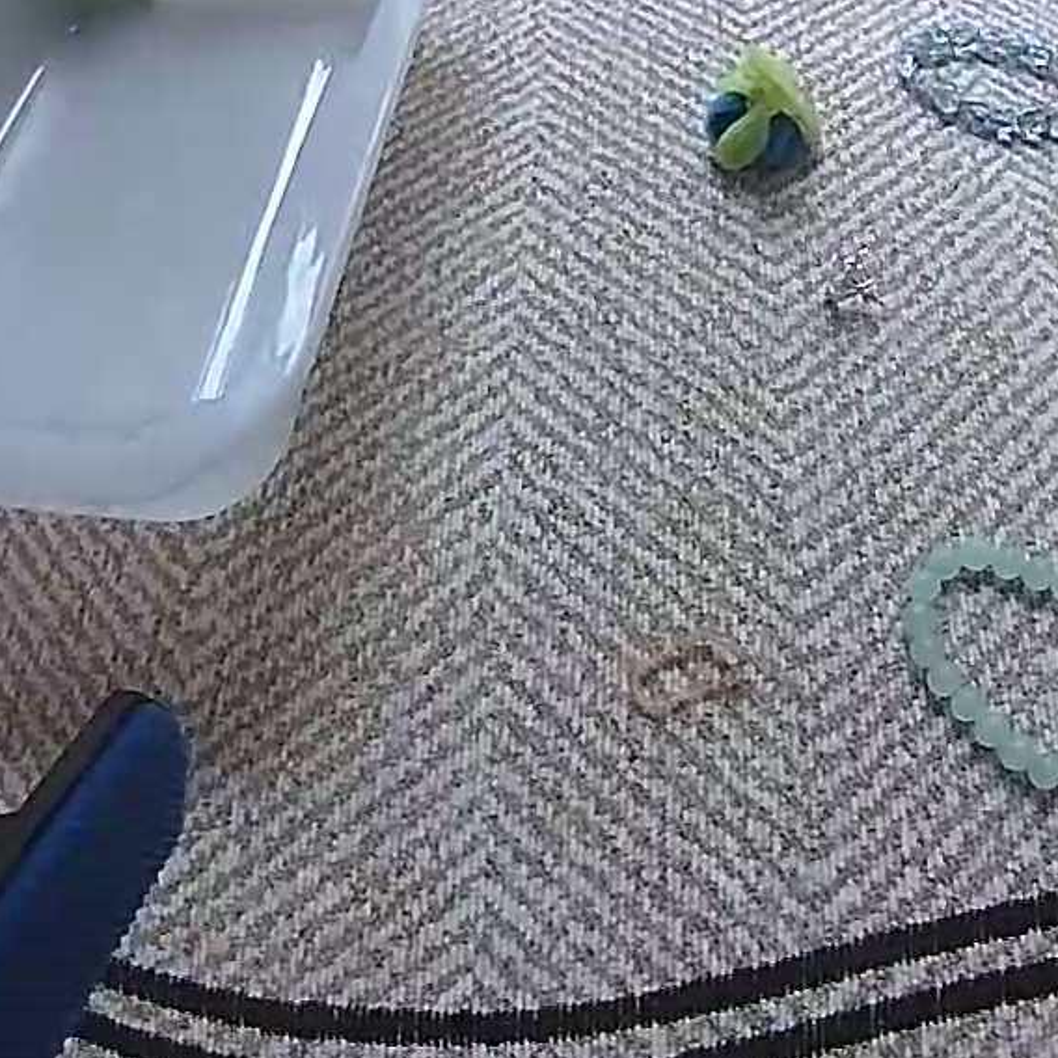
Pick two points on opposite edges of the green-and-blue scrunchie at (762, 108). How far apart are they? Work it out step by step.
Real size ≈ 4.2 cm
Edge pixels: (751, 47), (771, 182)
Apparent size = √((771 − 751)² + (182 − 47)²) = 136 px
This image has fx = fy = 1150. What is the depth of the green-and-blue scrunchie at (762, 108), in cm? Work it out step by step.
Depth = focal length × real size / apparent size = 1150 × 4.2 / 136 = 35.5 cm
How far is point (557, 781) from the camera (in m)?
0.243
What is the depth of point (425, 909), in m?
0.225
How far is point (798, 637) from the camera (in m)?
0.262
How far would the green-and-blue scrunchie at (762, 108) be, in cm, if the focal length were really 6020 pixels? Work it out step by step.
Depth = focal length × real size / apparent size = 6020 × 4.2 / 136 = 185.9 cm
